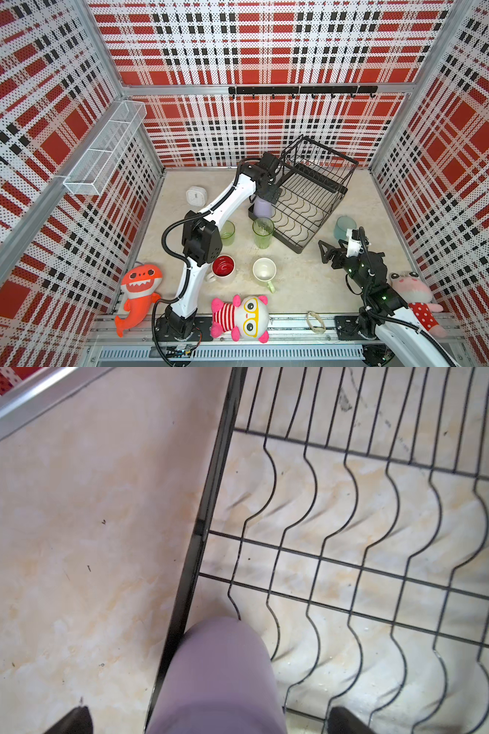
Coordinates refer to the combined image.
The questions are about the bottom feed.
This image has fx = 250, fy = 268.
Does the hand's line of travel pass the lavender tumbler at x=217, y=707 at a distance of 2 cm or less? yep
